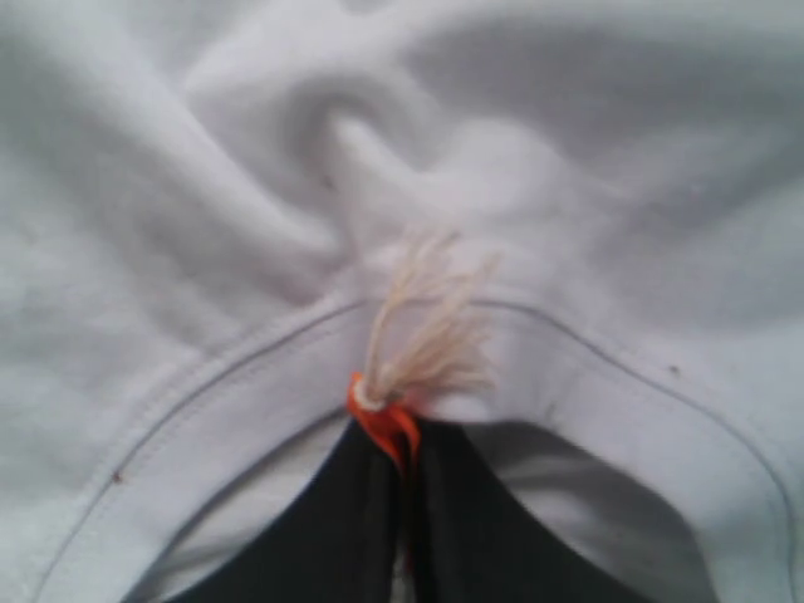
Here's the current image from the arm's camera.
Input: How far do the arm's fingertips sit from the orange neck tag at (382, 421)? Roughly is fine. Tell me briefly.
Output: The distance from the fingertips to the orange neck tag at (382, 421) is 2 centimetres.
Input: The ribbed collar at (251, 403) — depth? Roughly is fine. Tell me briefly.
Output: The z-distance from the camera to the ribbed collar at (251, 403) is 11 centimetres.
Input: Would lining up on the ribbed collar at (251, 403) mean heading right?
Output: No.
